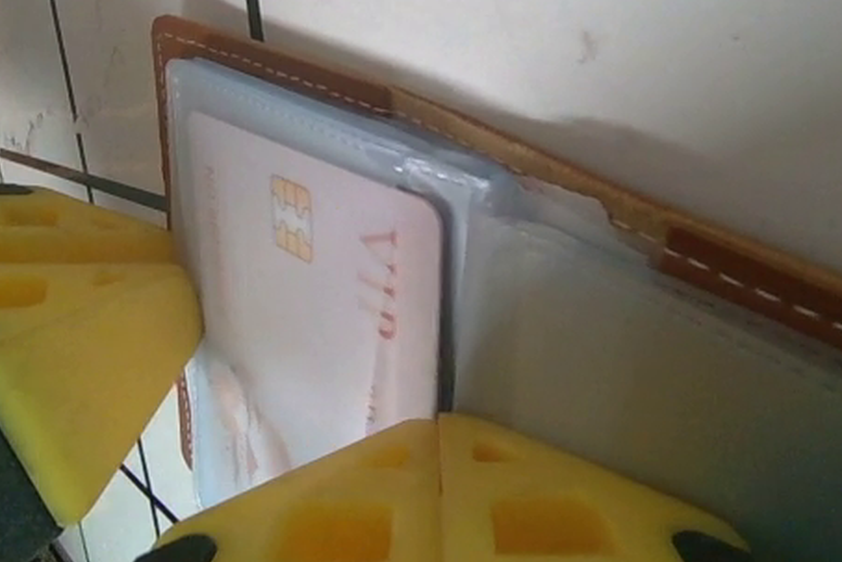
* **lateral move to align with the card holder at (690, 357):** Right 2 centimetres
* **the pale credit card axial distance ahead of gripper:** 2 centimetres
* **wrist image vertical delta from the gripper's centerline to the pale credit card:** Up 2 centimetres
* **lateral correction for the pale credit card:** Left
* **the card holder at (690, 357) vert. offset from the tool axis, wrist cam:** Up 3 centimetres
